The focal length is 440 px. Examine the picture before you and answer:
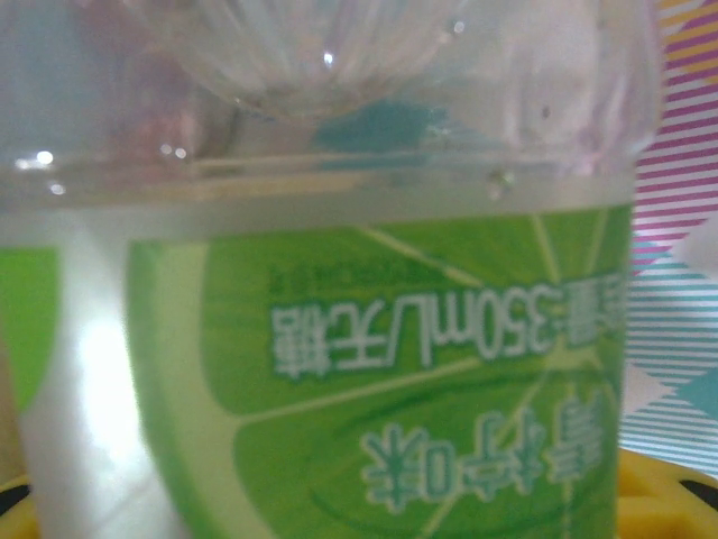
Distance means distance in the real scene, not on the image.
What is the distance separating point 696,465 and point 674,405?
66mm

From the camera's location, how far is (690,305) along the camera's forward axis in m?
0.300

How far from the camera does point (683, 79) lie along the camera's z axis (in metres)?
0.240

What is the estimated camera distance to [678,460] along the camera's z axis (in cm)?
36.8

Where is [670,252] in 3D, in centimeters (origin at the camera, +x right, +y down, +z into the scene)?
(21.0, -1.2, 28.8)

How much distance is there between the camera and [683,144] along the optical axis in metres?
0.255

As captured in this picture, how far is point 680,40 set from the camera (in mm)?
233

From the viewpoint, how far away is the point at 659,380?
338 millimetres

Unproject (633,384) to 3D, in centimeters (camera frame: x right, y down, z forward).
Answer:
(22.6, 9.1, 35.1)

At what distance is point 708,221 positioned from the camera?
0.884 feet

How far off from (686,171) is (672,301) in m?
0.094

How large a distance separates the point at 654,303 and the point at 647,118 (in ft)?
0.436

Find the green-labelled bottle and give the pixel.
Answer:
(370, 393)

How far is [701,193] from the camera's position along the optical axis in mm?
264
